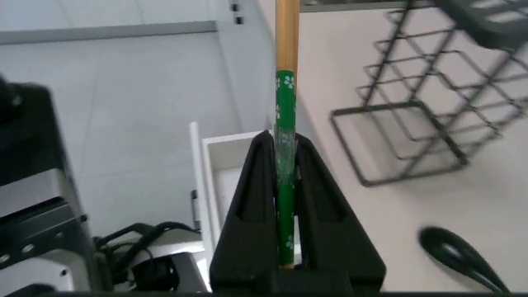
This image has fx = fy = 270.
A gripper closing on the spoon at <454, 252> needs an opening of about 3.0 cm.
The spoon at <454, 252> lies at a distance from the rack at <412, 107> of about 21.9 cm.
